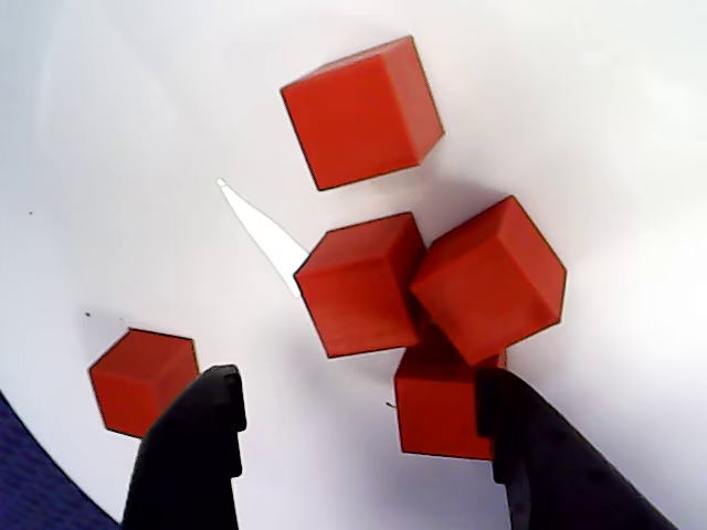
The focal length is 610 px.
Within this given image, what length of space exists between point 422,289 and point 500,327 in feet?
0.059

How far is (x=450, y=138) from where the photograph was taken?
5.12 inches

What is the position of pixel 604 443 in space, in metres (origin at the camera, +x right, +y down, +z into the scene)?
(0.058, 0.051, 0.156)

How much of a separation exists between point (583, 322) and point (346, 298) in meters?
0.058

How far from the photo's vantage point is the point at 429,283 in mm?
123

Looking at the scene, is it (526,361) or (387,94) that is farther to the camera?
(526,361)

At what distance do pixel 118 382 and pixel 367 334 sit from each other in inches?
2.88

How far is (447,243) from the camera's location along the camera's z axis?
0.134 m

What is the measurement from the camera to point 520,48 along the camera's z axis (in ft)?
0.379

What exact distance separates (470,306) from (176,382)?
88 mm

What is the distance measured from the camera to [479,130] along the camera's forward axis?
12.7cm

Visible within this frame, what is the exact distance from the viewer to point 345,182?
0.118 m

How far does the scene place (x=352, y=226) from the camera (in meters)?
0.145

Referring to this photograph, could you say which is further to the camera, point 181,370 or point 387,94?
point 181,370

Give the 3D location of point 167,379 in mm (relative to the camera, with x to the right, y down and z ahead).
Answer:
(-63, 32, 152)

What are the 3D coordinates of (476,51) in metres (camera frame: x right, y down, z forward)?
(0.016, -0.044, 0.118)

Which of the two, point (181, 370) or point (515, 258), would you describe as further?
point (181, 370)

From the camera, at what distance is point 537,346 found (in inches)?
5.83

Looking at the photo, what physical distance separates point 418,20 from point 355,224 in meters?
0.052

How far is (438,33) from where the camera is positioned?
11.9cm

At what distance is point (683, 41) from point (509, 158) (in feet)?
0.158
